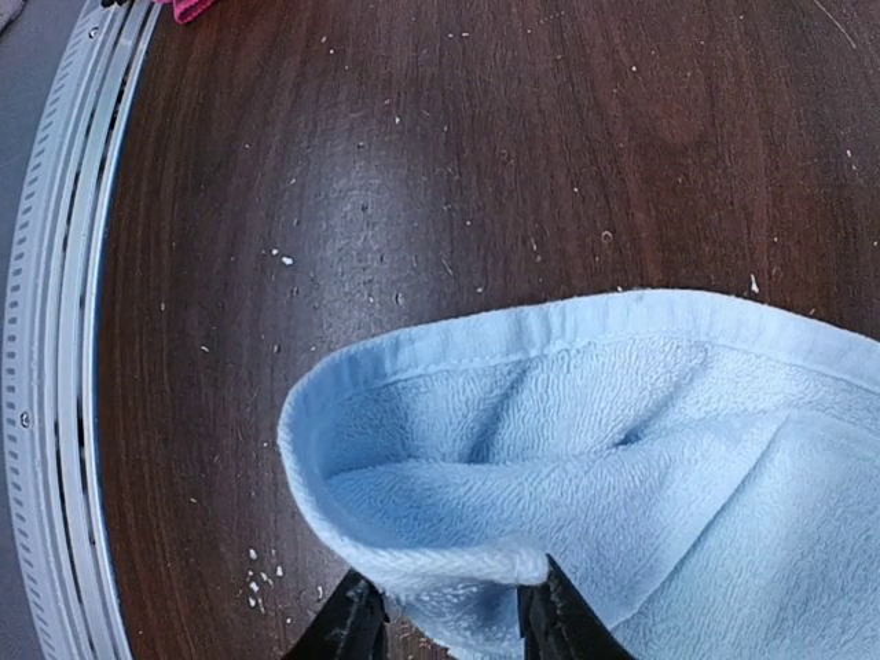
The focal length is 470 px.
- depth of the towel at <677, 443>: 112 millimeters
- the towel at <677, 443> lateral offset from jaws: 60 millimeters to the right
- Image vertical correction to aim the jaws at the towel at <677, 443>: up
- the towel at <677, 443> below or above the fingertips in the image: above
